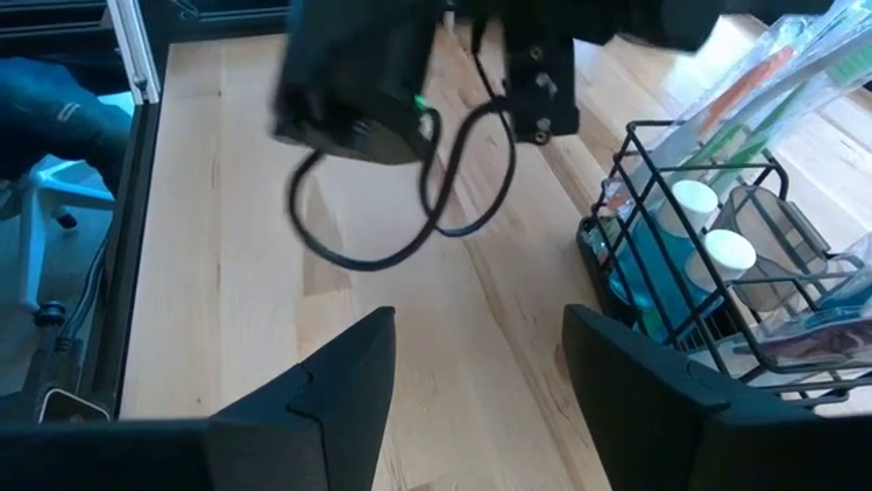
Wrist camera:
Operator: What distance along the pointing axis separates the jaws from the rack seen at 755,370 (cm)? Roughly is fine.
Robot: Around 5 cm to go.
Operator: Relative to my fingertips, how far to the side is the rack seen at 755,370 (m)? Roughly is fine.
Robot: 0.11 m right, approximately.
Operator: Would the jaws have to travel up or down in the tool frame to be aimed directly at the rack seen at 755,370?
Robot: Move down.
